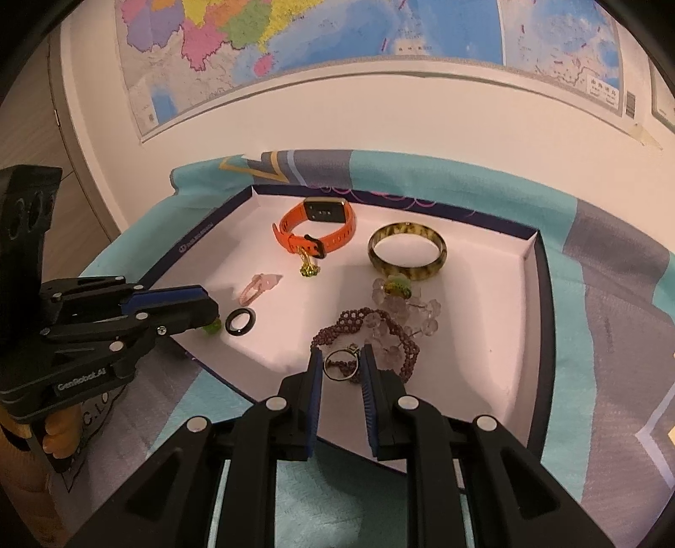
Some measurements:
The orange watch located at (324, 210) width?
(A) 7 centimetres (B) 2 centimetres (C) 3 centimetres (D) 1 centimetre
A
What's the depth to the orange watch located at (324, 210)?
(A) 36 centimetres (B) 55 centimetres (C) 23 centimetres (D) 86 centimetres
C
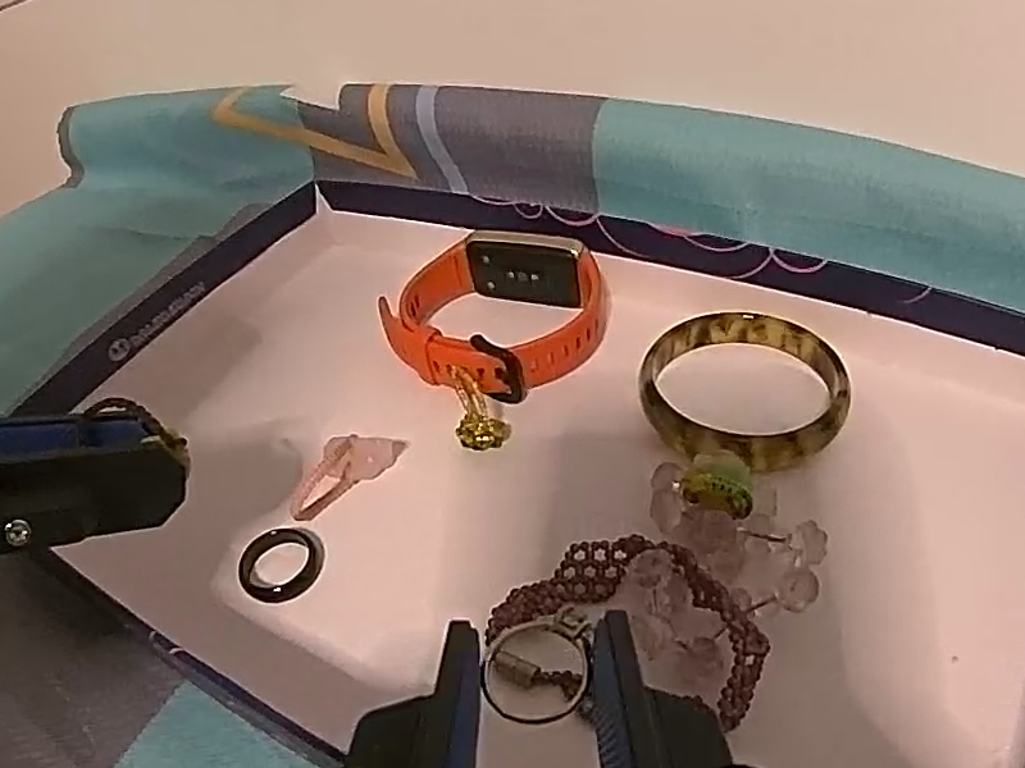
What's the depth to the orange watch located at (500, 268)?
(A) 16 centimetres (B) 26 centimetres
B
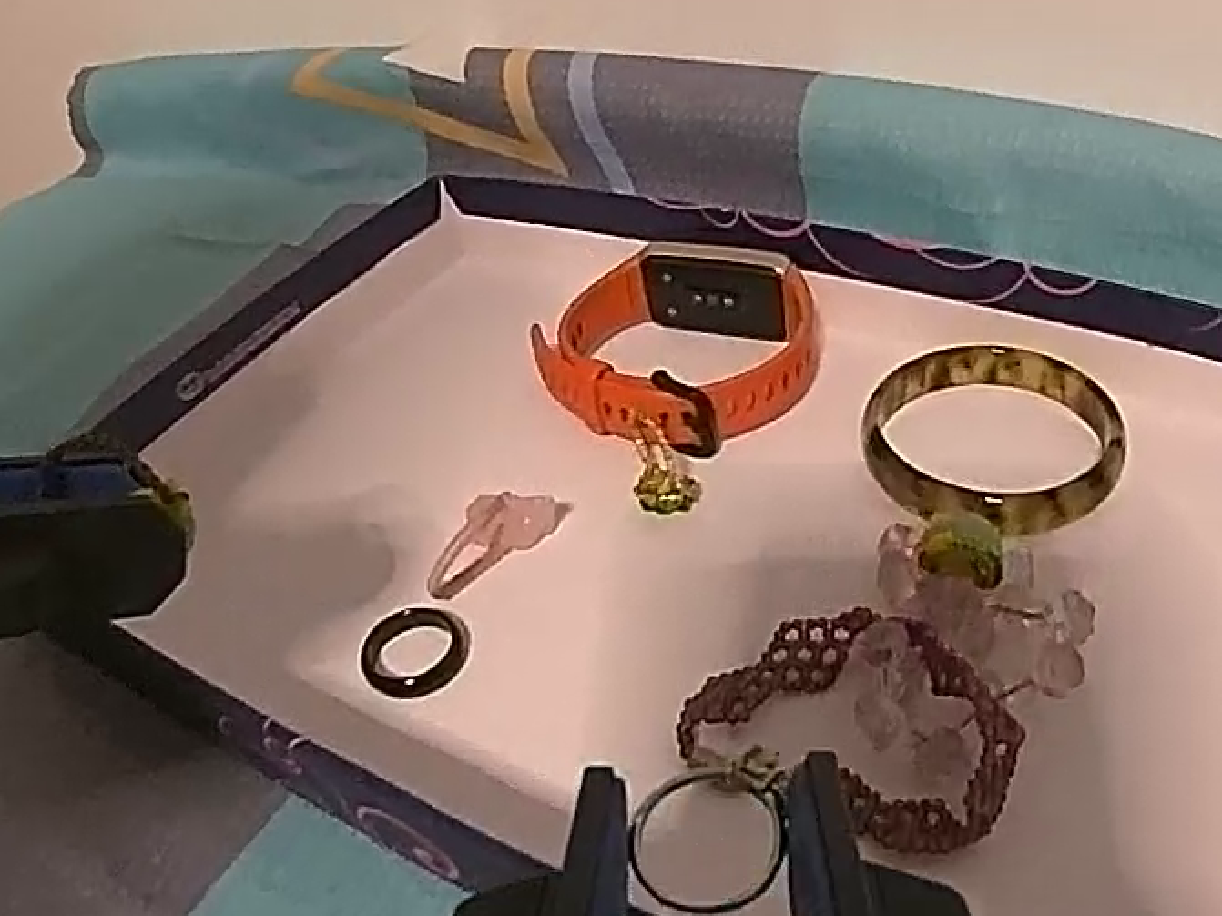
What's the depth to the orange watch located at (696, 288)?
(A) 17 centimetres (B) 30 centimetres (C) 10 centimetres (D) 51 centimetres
B
